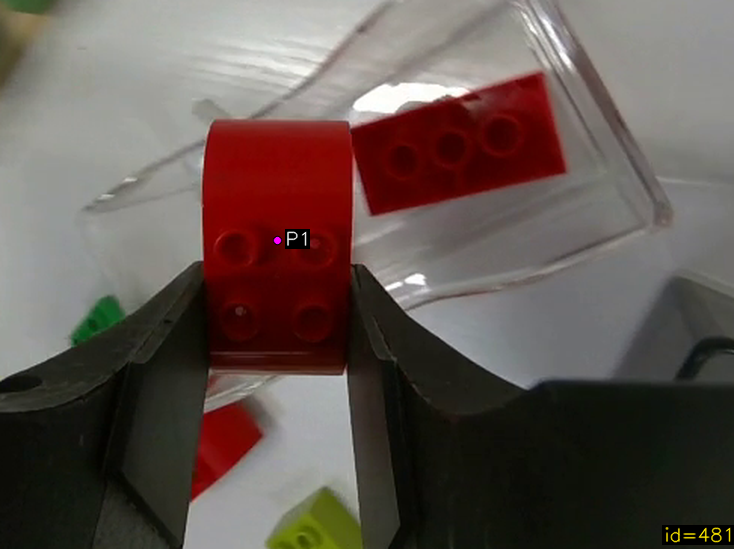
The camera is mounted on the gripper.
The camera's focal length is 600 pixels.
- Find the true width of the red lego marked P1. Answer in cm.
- 3.1 cm
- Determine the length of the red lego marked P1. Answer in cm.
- 5.6 cm
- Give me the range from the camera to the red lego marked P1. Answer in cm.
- 12.6 cm
